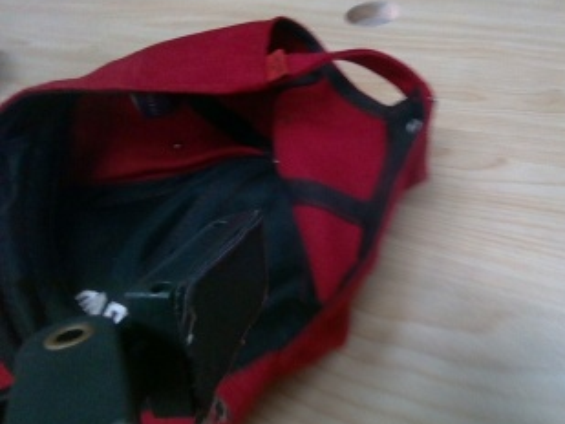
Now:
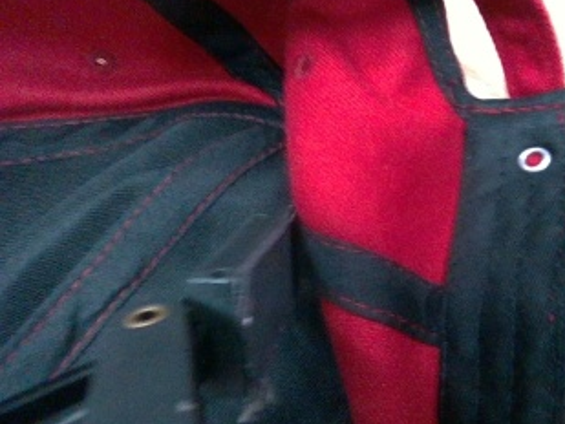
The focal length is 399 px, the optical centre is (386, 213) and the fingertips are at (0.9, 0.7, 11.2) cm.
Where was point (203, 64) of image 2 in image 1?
[228, 141]
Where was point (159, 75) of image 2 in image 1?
[207, 148]
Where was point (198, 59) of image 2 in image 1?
[225, 139]
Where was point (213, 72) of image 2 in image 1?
[233, 144]
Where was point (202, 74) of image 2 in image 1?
[228, 145]
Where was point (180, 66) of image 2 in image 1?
[216, 143]
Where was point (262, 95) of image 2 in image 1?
[262, 151]
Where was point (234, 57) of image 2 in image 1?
[243, 136]
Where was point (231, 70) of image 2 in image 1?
[242, 142]
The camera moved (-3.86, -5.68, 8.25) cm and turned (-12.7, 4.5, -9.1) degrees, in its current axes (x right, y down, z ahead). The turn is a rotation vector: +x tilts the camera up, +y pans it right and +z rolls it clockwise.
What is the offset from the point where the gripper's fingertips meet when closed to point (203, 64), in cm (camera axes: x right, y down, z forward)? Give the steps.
In image 1: (228, 141)
Lens distortion: small
Without the rotation = (228, 141) rotated by (12.7, -4.5, 9.1) degrees = (199, 9)
Parallax in y = 9 - 64 = -55 px
Pixels from centre = 9 - 213 = -204 px
Depth = (focal length · move down - pixels from centre · move ahead) / parallax = (399 · (-5.68) - (-204) · 8.25) / (-55) = (-2266.32 - (-1683)) / (-55) = -583.32 / (-55) = 10.6 cm
Right of the camera = (x - centre x) · depth / focal length = (203 - 386) · 10.6 / 399 = -4.9 cm
Down from the camera = (y - centre y) · depth / focal length = (64 - 213) · 10.6 / 399 = -4.0 cm
Offset = (right, down, depth) - fingertips = (-4.9, -4.0, 10.6) - (0.9, 0.7, 11.2) = (-5.8, -4.7, -0.6) cm
Between the fingers? no
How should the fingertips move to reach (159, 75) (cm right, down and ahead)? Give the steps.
In image 1: (207, 148)
Lens distortion: small
Without the rotation = (207, 148) rotated by (12.7, -4.5, 9.1) degrees = (174, 13)
Parallax in y = 13 - 75 = -62 px
Pixels from centre = 13 - 213 = -200 px
Depth = (focal length · move down - pixels from centre · move ahead) / parallax = (399 · (-5.68) - (-200) · 8.25) / (-62) = (-2266.32 - (-1650)) / (-62) = -616.32 / (-62) = 9.9 cm
Right of the camera = (x - centre x) · depth / focal length = (159 - 386) · 9.9 / 399 = -5.6 cm
Down from the camera = (y - centre y) · depth / focal length = (75 - 213) · 9.9 / 399 = -3.4 cm
Offset = (right, down, depth) - fingertips = (-5.6, -3.4, 9.9) - (0.9, 0.7, 11.2) = (-6.5, -4.1, -1.3) cm
Between the fingers? no
